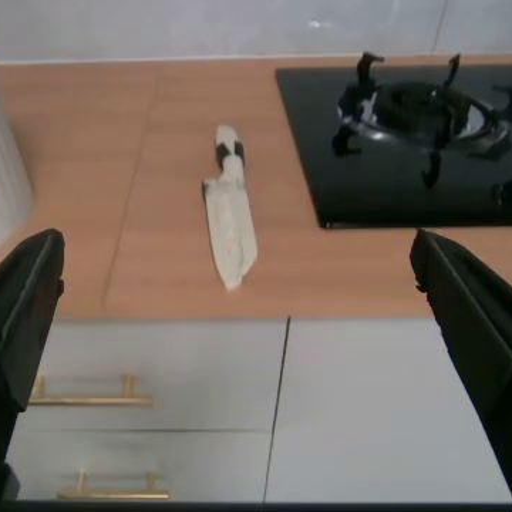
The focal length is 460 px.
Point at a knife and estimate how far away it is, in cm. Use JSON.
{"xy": [232, 235], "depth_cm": 43.8}
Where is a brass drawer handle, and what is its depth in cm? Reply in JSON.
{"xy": [90, 398], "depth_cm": 47.6}
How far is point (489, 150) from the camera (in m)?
0.575
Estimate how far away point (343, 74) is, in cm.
76.2
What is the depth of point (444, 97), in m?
0.642
